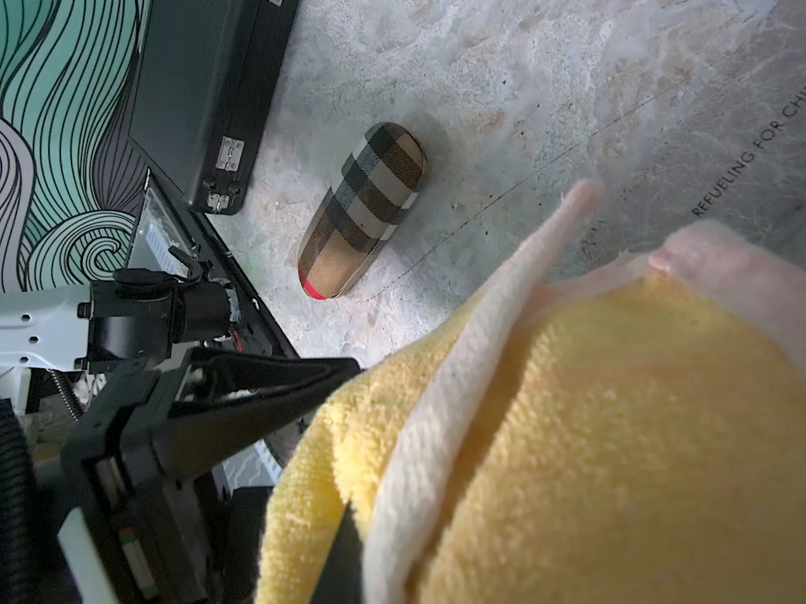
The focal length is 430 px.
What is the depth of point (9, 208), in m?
0.61
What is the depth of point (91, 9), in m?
0.54
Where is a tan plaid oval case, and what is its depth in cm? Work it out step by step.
Location: (356, 217)
Edges: (305, 291), (411, 135)
Size in pixels = sqrt((411 - 305)^2 + (291 - 135)^2) = 189 px
Physical size ≈ 16.0 cm
Distance from the camera = focal length * physical size / size in pixels = 430 * 16.0 / 189 = 36.4 cm
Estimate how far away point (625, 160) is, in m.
0.25
